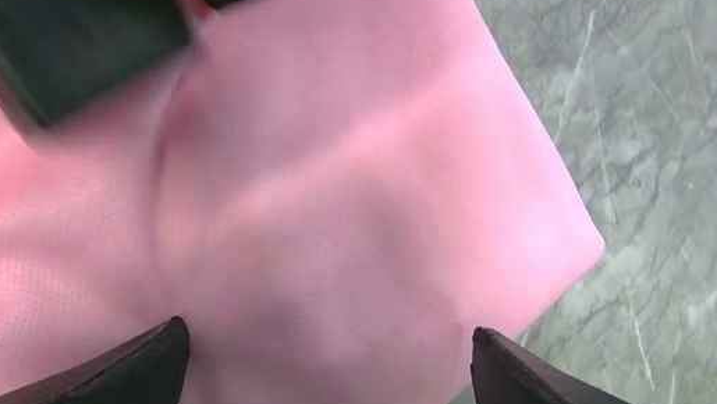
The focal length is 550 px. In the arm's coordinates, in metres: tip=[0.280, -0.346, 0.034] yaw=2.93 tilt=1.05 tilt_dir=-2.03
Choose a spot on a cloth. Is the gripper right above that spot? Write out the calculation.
Cloth: pixel (339, 188)
Where the gripper would land: (312, 336)
Error right in the picture ≈ 0.007 m
Error up in the picture ≈ 0.044 m
Picture right, in the arm's axes = (cos(yaw), sin(yaw)) = (cos(2.93), sin(2.93)) = (-0.978, 0.210)
Picture up, in the arm's axes = (-sin(yaw), cos(yaw)) = (-0.210, -0.978)
Move = error right * picture right + error up * picture up = 0.007 * (-0.978, 0.210) + 0.044 * (-0.210, -0.978) = (-0.016, -0.042) m
Target = tip + move = (0.280, -0.346) + (-0.016, -0.042) = (0.264, -0.388) m
Length of the move = sqrt((-0.016)^2 + (-0.042)^2) = 0.045 m
Lined up (within 0.02 m)? 0.045 >= 0.02, so no
